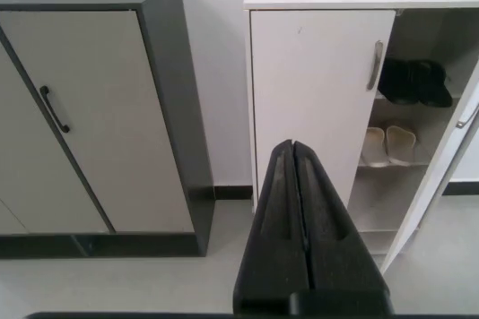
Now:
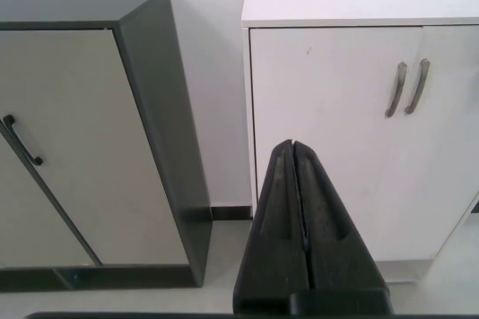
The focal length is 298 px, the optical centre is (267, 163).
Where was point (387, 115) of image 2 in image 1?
[368, 88]
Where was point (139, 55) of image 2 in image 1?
[156, 34]
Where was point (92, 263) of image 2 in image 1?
[107, 230]
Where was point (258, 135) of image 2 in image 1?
[257, 107]
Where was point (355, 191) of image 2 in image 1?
[343, 161]
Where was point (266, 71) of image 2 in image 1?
[264, 48]
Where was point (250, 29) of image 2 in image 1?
[251, 11]
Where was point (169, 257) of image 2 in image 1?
[177, 225]
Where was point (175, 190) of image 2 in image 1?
[183, 159]
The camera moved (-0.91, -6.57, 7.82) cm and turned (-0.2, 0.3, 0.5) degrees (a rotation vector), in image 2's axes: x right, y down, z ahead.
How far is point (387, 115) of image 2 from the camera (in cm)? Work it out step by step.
In image 1: (368, 88)
Lens distortion: small
Corrected for the turn = (368, 88) rotated by (0.2, -0.3, -0.5) degrees = (366, 86)
Shift in y = 86 - 115 = -29 px
Pixels from centre = 86 - 163 = -77 px
Depth = (focal length × move down - pixels from centre × move ahead) / shift = (298 × (-6.57) - (-77) × 7.82) / (-29) = (-1957.86 - (-602.14)) / (-29) = -1355.72 / (-29) = 46.7 cm
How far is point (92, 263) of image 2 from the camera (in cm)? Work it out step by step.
In image 1: (107, 230)
Lens distortion: small
Corrected for the turn = (107, 230) rotated by (0.2, -0.3, -0.5) degrees = (106, 230)
Shift in y = 230 - 263 = -33 px
Pixels from centre = 230 - 163 = 67 px
Depth = (focal length × move down - pixels from centre × move ahead) / shift = (298 × (-6.57) - 67 × 7.82) / (-33) = (-1957.86 - 523.94) / (-33) = -2481.8 / (-33) = 75.2 cm
